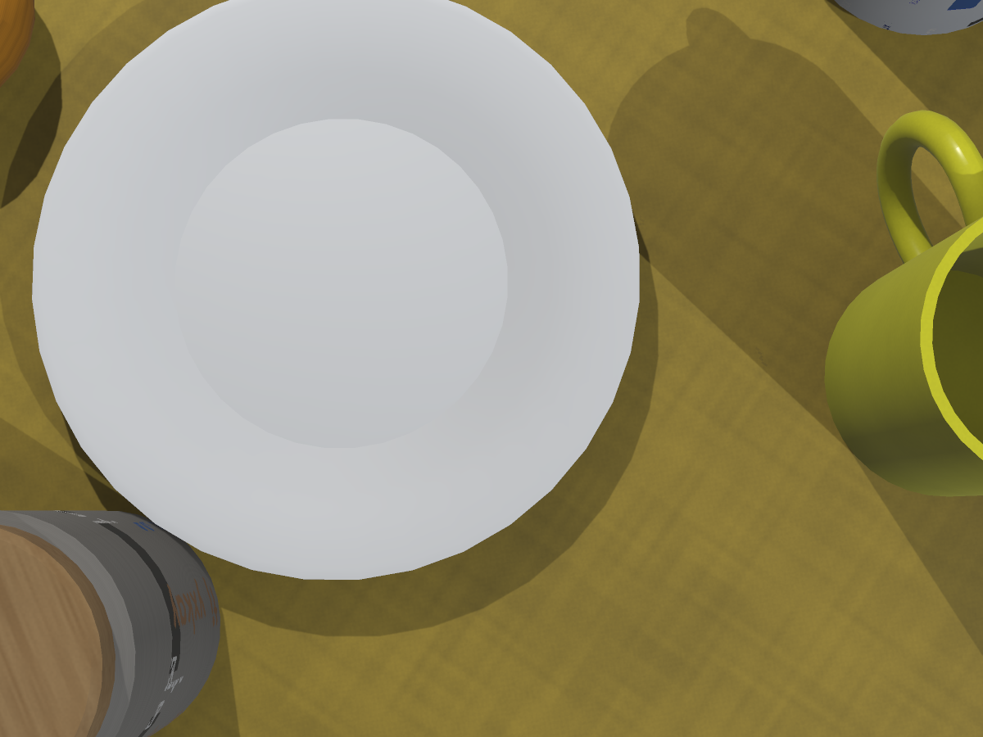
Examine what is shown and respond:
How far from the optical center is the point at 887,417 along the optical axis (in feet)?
1.300

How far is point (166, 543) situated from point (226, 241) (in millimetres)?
99

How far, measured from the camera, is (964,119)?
0.463m

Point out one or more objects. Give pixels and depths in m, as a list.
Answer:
- plate (336,282): 0.454 m

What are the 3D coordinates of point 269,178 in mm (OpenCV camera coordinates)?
(-70, -60, 457)

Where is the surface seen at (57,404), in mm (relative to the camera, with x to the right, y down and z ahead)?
(-131, 11, 434)

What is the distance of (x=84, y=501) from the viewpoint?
17.75 inches

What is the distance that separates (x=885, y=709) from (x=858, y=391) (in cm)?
10.4

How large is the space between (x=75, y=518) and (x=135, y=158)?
131 millimetres

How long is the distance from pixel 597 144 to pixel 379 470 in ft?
0.396

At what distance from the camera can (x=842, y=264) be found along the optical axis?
1.504ft

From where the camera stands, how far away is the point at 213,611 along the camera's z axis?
1.418ft

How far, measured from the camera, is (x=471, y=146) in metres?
0.455

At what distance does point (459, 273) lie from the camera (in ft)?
1.489

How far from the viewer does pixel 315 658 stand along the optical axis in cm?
44.6
